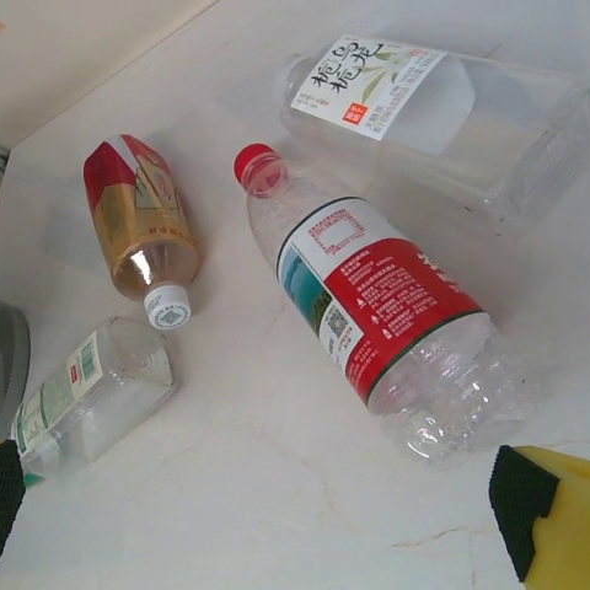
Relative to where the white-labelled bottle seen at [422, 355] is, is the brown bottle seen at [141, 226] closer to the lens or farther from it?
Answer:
farther
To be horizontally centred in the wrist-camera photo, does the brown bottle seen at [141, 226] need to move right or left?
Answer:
right
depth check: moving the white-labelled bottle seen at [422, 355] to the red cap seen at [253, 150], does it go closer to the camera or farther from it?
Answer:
farther
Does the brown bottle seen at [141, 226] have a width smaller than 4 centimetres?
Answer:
No
